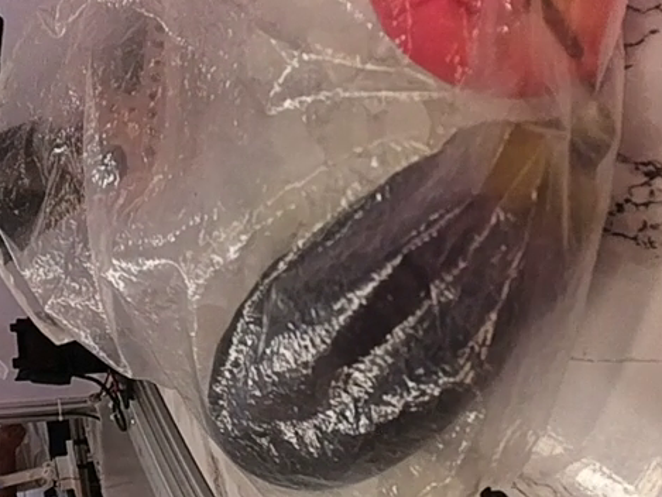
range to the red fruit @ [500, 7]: 97 mm.
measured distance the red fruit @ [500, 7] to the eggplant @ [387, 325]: 77 mm.
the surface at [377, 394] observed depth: 105 mm.
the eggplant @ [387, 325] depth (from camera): 105 mm.
